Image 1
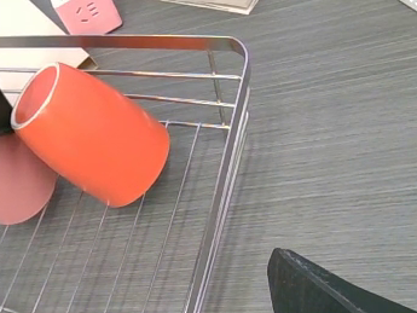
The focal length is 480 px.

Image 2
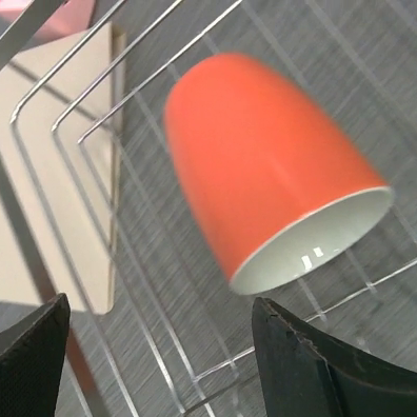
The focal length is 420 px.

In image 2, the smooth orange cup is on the right.
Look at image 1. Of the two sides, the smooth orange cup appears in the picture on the left.
